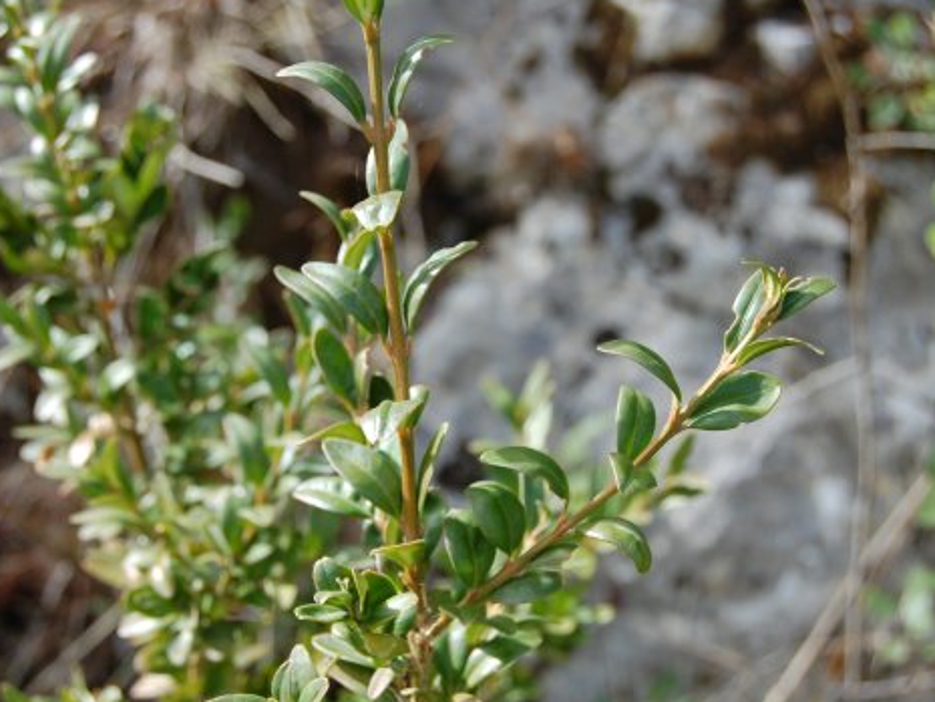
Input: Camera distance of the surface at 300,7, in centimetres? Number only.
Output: 67.3
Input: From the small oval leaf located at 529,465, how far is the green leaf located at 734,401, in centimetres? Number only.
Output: 3.9
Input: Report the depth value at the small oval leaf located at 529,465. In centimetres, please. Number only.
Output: 34.0
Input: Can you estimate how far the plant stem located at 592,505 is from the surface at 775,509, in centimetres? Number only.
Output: 28.2
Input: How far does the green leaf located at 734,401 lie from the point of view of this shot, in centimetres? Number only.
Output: 33.3
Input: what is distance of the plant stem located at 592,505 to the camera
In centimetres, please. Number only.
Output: 34.2
